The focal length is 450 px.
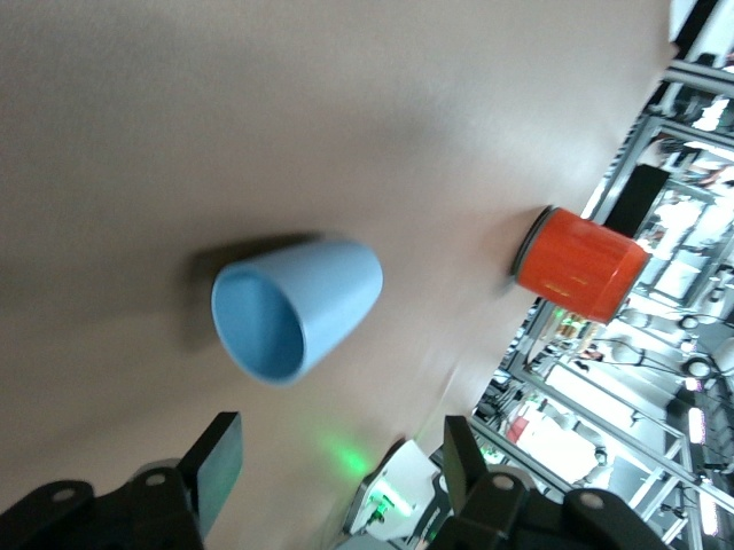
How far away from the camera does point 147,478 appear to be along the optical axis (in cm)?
11.1

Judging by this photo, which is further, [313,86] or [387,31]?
[387,31]

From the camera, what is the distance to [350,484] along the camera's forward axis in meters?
0.749

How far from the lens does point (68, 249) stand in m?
0.195

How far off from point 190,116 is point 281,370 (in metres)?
0.161

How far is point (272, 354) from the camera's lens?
301 mm

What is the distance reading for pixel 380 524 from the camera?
2.832ft

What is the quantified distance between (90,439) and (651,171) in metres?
2.030

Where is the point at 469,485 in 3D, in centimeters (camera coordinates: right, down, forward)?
(2.6, 5.5, 11.7)

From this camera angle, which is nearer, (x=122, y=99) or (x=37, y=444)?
(x=122, y=99)

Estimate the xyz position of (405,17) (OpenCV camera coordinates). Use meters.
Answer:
(0.023, -0.175, 0.294)

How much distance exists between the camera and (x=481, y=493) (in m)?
0.106

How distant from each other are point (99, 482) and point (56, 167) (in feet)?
0.683

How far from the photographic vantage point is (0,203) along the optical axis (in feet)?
0.550

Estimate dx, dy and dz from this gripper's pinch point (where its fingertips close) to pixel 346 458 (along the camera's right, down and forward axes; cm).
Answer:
(-2.5, 20.7, 50.3)

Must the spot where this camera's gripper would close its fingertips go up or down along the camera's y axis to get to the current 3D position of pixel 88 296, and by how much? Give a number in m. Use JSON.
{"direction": "up", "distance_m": 0.054}

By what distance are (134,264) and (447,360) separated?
28.05 inches

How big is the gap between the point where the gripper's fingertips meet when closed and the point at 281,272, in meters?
0.123

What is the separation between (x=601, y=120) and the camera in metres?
0.907

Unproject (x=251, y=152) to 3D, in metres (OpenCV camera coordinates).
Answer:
(-0.067, -0.071, 0.249)

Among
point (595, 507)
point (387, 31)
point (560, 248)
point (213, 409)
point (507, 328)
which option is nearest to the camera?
point (595, 507)

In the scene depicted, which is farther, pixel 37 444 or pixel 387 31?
pixel 387 31

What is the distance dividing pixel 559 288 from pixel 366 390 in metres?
0.492

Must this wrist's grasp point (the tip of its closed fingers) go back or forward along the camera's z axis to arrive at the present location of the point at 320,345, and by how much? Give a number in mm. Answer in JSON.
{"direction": "forward", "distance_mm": 110}

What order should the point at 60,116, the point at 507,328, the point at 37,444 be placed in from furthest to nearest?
the point at 507,328
the point at 37,444
the point at 60,116

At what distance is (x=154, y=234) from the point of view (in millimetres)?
225

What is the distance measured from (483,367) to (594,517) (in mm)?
1189
